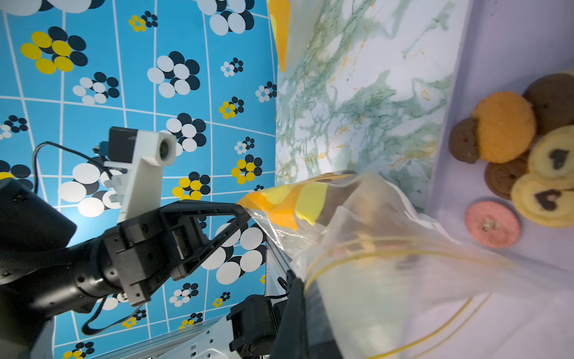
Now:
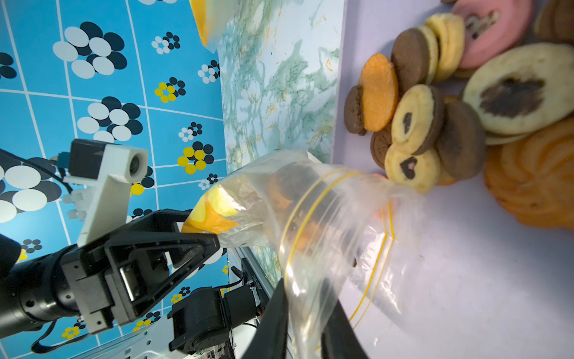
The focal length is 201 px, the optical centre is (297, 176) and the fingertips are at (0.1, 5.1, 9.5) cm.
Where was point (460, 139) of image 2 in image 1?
out of view
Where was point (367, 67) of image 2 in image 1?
[488, 102]
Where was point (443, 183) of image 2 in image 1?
out of view
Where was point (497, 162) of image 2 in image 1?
out of view
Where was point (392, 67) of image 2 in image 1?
[531, 106]
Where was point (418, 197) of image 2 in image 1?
[558, 227]
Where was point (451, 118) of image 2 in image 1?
out of view
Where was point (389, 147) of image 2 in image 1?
[520, 178]
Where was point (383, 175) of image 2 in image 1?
[501, 203]
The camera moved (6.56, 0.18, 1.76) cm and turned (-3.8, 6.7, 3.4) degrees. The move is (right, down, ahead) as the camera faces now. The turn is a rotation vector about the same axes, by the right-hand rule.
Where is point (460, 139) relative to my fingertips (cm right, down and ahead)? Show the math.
In image 1: out of view, so can't triangulate
Depth ≈ 7.7 cm
Right of the camera = (x - centre x) × depth / focal length = (460 - 297) × 7.7 / 201 = 6.2 cm
Down from the camera = (y - centre y) × depth / focal length = (139 - 176) × 7.7 / 201 = -1.4 cm
From the fingertips = (right, down, depth) - fingertips = (6.2, -1.4, 7.7) - (0.1, 5.1, 9.5) = (6.1, -6.5, -1.8) cm
Between the fingers? no
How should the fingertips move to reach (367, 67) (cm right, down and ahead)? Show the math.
In image 1: (488, 102)
Lens distortion: small
Without the rotation = (488, 102) rotated by (3.8, -6.7, -3.4) degrees = (447, 84)
Disparity in x = 447 - 367 = 80 px
Pixels from centre = 447 - 297 = 150 px
Depth = (focal length × move right - pixels from centre × move ahead) / disparity = (201 × 6.56 - 150 × 1.76) / 80 = (1318.56 - 264) / 80 = 1054.56 / 80 = 13.2 cm
Right of the camera ≈ 4.6 cm
Down from the camera ≈ -6.7 cm
From the fingertips = (right, down, depth) - fingertips = (4.6, -6.7, 13.2) - (0.1, 5.1, 9.5) = (4.5, -11.8, 3.7) cm
Between the fingers? no
